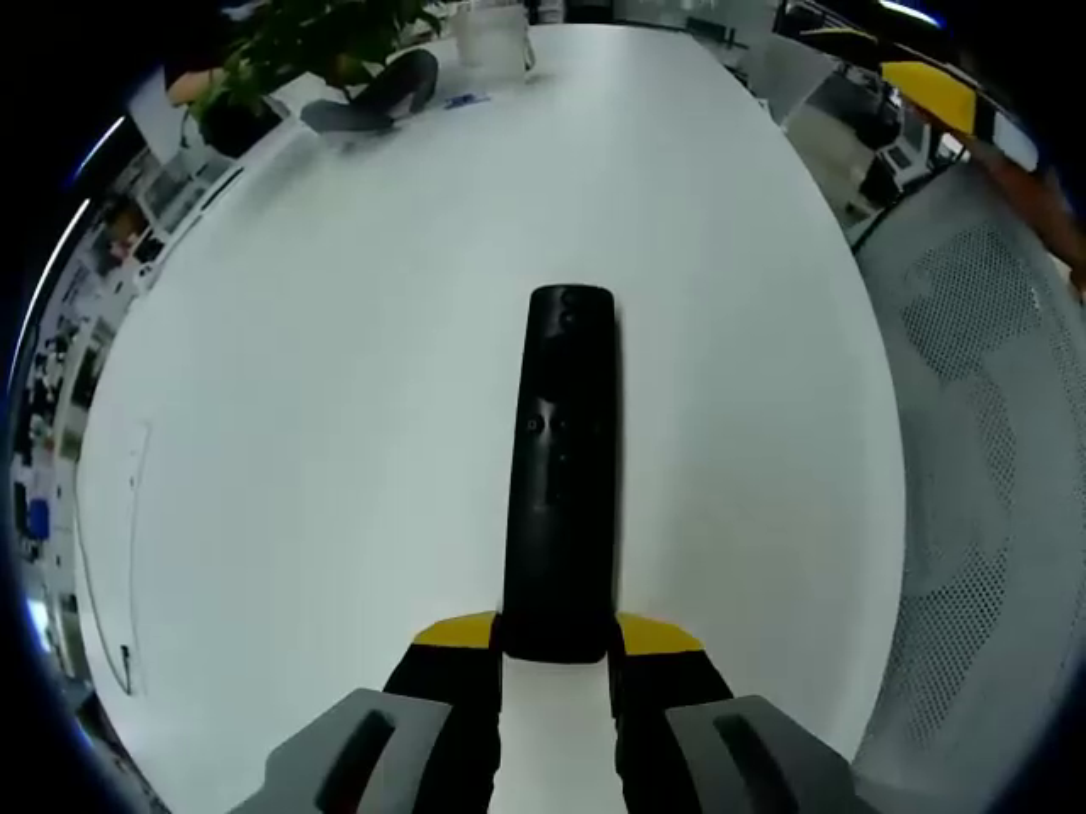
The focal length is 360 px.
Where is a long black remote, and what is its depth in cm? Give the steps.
Pixel: (560, 535)
Opposite edges: (511, 472), (615, 475)
Size in the image = √((615 − 511)² + (475 − 472)²) = 104 px
Actual size ≈ 3.6 cm
Depth = focal length × actual size / size in the image = 360 × 3.6 / 104 = 12.5 cm
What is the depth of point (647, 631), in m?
0.088
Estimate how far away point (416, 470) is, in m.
0.148
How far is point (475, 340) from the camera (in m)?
0.165
